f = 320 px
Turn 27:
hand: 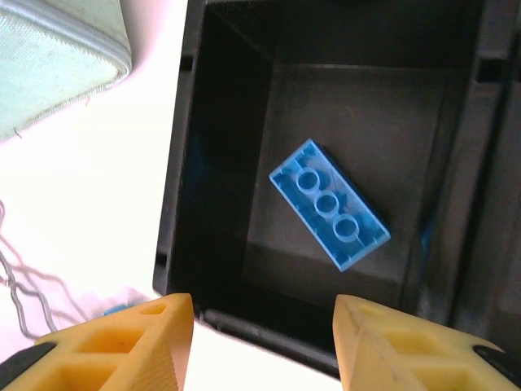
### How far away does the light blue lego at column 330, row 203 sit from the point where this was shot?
171 millimeters.

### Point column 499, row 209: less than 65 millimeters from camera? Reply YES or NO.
NO.

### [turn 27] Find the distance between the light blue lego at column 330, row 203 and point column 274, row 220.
46 millimeters.

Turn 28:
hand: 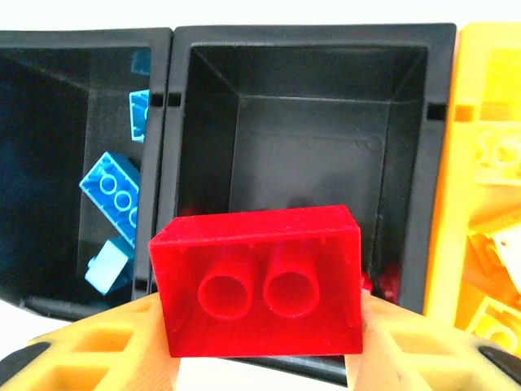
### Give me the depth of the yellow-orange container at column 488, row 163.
169 millimeters.

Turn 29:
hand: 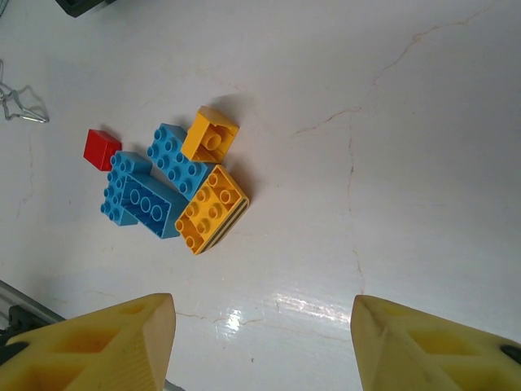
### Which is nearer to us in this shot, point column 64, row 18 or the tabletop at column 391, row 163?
The tabletop at column 391, row 163.

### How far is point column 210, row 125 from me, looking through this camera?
222 millimeters.

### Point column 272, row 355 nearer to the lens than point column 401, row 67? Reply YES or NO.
NO.

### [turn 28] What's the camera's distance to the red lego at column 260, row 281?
74 millimeters.

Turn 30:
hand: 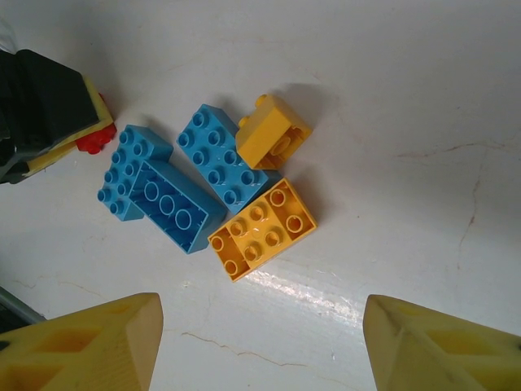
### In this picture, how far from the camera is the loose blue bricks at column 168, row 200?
209 millimeters.

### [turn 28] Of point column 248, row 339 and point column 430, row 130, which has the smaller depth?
Point column 248, row 339.

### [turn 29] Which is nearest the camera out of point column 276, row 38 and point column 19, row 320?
Point column 276, row 38.

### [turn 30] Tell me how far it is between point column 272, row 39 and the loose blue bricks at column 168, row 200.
118 millimeters.

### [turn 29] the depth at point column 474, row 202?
152 millimeters.

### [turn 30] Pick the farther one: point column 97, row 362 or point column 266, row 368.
Point column 266, row 368.

